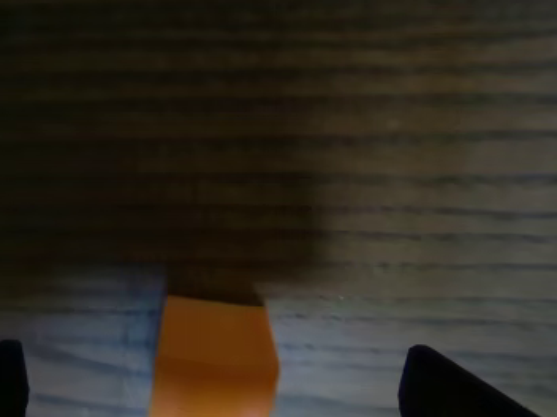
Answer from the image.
**Question:** Is the closest approach of the TCP's axis to the orange cube within 20 millimeters?
[A] No
[B] Yes
**Answer:** [B]

